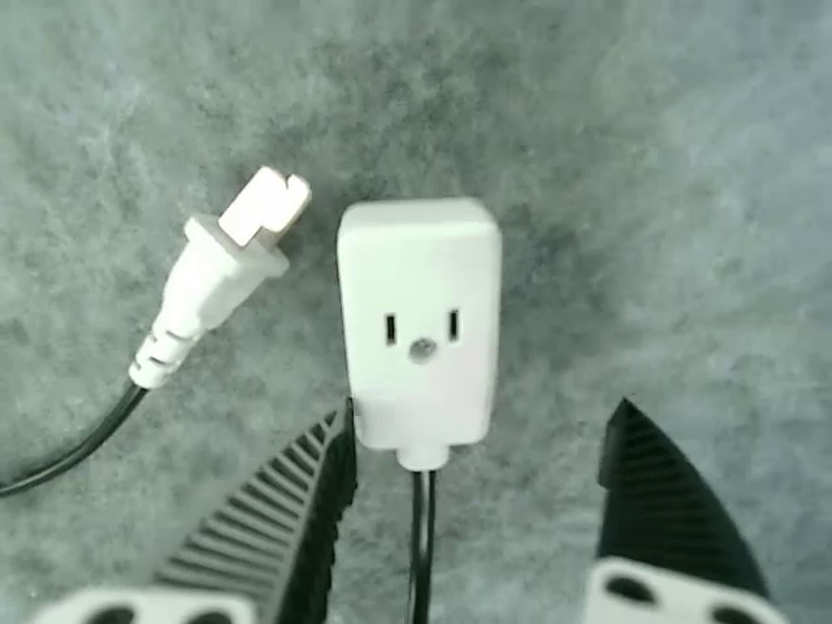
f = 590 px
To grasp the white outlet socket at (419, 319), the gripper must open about 1 inch.
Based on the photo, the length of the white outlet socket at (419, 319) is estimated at 2 inches.
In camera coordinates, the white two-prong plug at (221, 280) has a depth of 5 inches.
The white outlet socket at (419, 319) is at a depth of 4 inches.
